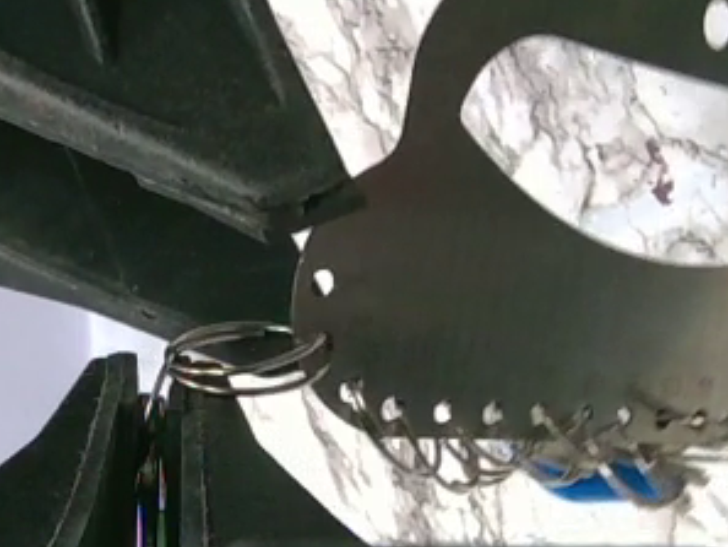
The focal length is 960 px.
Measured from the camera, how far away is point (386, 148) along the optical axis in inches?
19.49

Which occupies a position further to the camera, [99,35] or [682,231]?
[682,231]

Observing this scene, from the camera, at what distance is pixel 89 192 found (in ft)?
0.536

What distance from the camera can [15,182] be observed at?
165mm

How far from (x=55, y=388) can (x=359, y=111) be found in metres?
0.368

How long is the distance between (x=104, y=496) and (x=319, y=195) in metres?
0.051

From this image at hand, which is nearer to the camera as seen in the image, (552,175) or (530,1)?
(530,1)

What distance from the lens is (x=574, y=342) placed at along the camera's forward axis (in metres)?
0.171

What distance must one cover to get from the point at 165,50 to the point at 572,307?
81mm

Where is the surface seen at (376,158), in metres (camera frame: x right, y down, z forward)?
(0.005, -0.060, 0.503)

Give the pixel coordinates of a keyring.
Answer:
(638, 253)

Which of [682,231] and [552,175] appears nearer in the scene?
[682,231]

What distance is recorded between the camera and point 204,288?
154 mm

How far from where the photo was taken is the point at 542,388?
17.0 cm

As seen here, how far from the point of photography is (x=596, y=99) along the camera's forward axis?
39.3 cm

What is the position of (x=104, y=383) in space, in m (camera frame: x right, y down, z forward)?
(-0.035, 0.015, 0.126)

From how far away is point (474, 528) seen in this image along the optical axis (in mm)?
462
